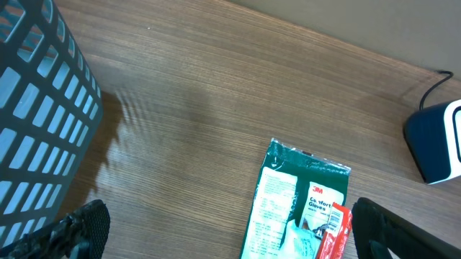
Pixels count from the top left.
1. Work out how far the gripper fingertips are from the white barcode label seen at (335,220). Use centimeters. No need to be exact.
30
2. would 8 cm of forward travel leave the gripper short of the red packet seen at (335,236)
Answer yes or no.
Yes.
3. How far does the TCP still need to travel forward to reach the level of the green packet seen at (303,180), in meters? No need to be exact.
0.21
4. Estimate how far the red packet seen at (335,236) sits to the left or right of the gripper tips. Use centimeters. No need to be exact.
right 15
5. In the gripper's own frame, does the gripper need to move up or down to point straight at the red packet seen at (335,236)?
down
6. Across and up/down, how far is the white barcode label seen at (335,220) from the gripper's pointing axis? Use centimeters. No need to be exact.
right 15; down 19
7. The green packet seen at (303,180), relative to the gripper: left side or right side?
right
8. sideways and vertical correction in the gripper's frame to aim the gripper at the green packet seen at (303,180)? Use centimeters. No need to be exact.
right 11; down 15
